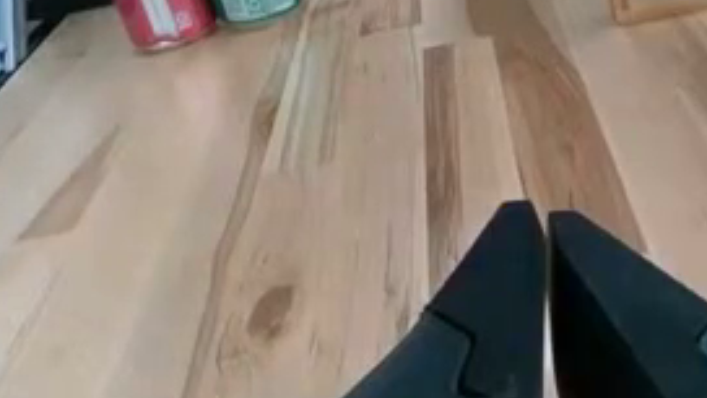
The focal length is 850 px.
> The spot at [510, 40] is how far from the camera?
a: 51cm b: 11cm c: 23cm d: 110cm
a
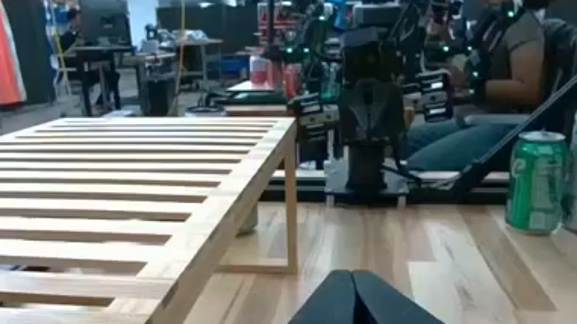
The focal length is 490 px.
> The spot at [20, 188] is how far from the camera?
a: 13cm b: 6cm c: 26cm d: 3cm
c
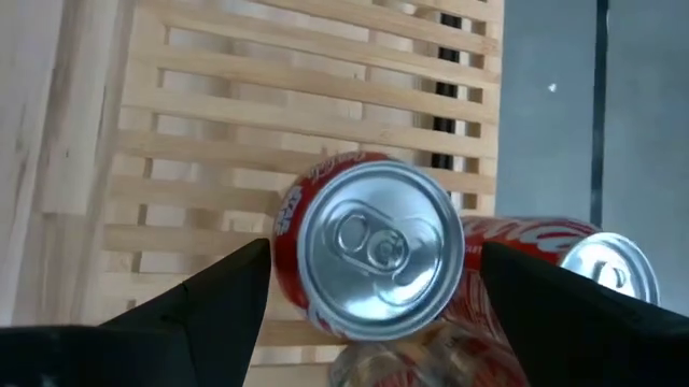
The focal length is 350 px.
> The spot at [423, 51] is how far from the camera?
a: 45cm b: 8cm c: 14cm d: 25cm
d
